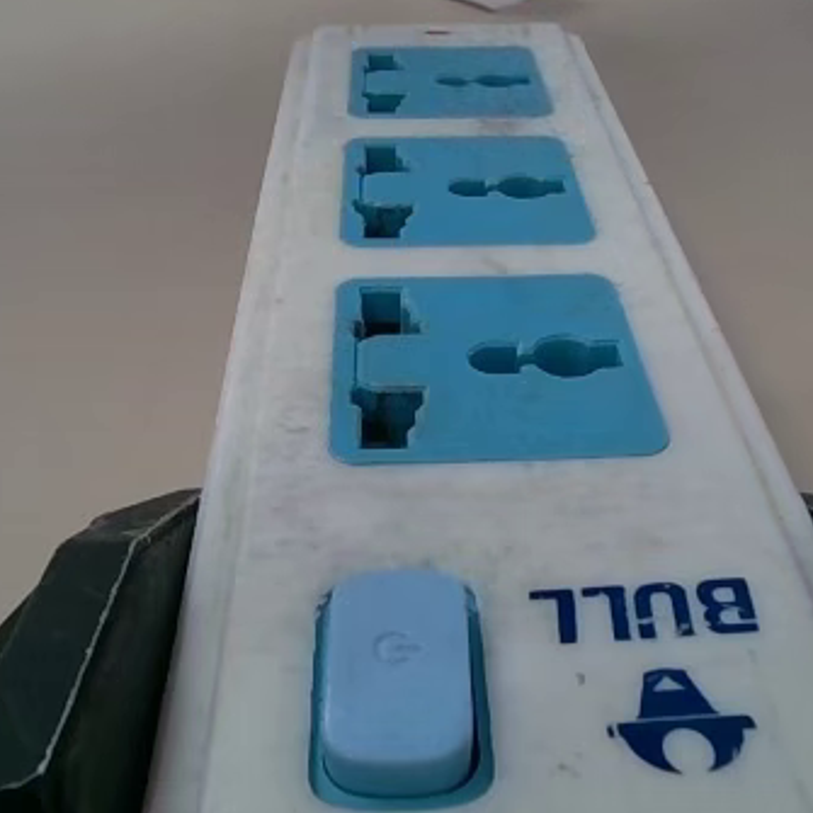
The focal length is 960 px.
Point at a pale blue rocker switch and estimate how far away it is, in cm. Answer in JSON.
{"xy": [394, 683], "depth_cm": 6.8}
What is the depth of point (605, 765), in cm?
6.6
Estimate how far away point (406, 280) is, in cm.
11.3
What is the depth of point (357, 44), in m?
0.174
